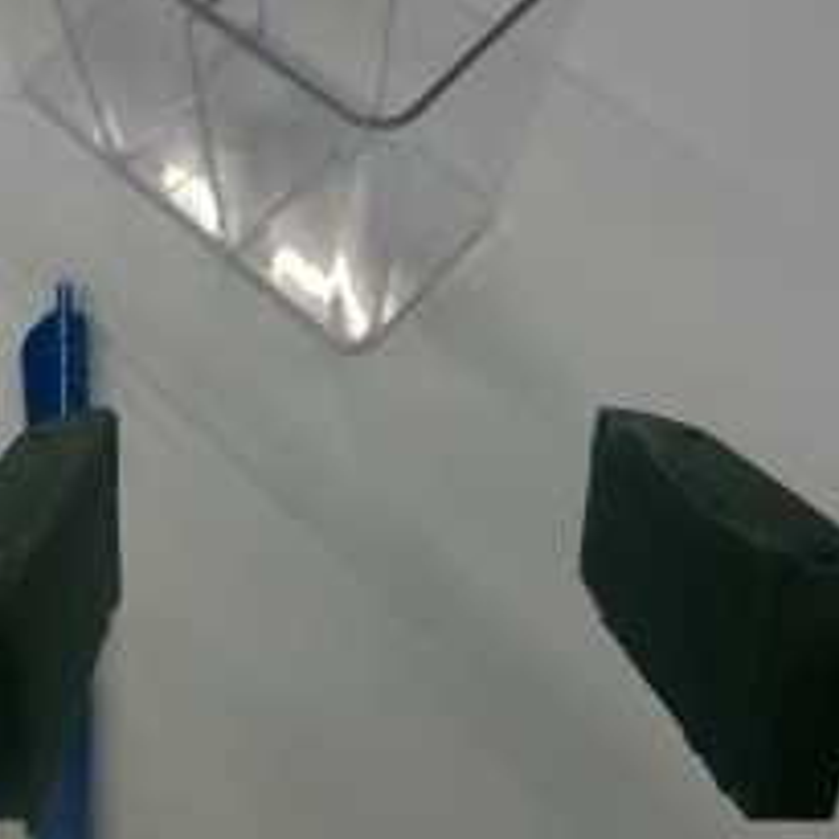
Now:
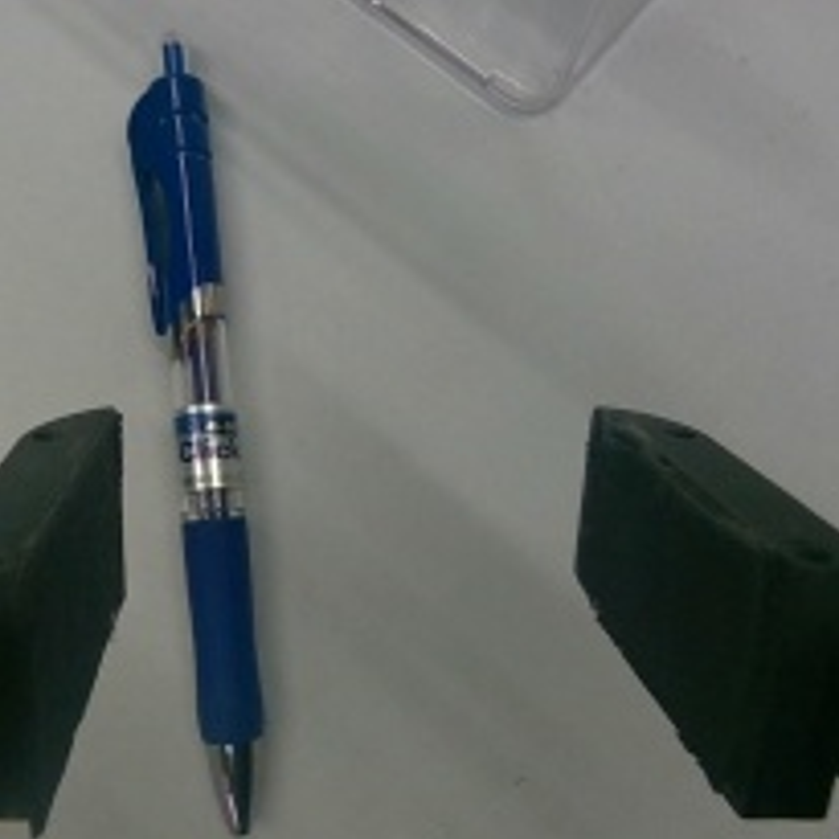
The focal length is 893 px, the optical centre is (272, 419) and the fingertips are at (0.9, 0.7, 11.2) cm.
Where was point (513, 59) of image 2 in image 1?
[341, 308]
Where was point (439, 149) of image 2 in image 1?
[277, 378]
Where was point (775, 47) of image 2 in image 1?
[547, 310]
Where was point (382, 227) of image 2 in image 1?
[227, 440]
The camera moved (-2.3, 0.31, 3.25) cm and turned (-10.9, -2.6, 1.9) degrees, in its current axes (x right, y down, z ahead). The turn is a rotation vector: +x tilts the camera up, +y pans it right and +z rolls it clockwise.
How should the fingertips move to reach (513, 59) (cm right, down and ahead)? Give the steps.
Match in image 1: (341, 308)
Lens distortion: small
Corrected for the turn = (341, 308) rotated by (10.9, 2.6, -1.9) degrees = (379, 125)
Disparity in x = 379 − 513 = -134 px
Pixels from centre = 379 − 272 = 107 px
Depth = (focal length × move right − pixels from centre × move ahead) / disparity = (893 × (-2.3) − 107 × 3.25) / (-134) = (-2053.9 − 347.75) / (-134) = -2401.65 / (-134) = 17.9 cm
Right of the camera = (x − centre x) × depth / focal length = (513 − 272) × 17.9 / 893 = 4.8 cm
Down from the camera = (y − centre y) × depth / focal length = (59 − 419) × 17.9 / 893 = -7.2 cm
Offset = (right, down, depth) − fingertips = (4.8, -7.2, 17.9) − (0.9, 0.7, 11.2) = (3.9, -7.9, 6.7) cm
Between the fingers? no
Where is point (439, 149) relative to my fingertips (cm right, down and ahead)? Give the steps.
Match in image 1: (277, 378)
Lens distortion: small
Corrected for the turn = (277, 378) rotated by (10.9, 2.6, -1.9) degrees = (314, 203)
Disparity in x = 314 − 439 = -125 px
Pixels from centre = 314 − 272 = 42 px
Depth = (focal length × move right − pixels from centre × move ahead) / disparity = (893 × (-2.3) − 42 × 3.25) / (-125) = (-2053.9 − 136.5) / (-125) = -2190.4 / (-125) = 17.5 cm
Right of the camera = (x − centre x) × depth / focal length = (439 − 272) × 17.5 / 893 = 3.3 cm
Down from the camera = (y − centre y) × depth / focal length = (149 − 419) × 17.5 / 893 = -5.3 cm
Offset = (right, down, depth) − fingertips = (3.3, -5.3, 17.5) − (0.9, 0.7, 11.2) = (2.4, -6.0, 6.3) cm
Between the fingers? no
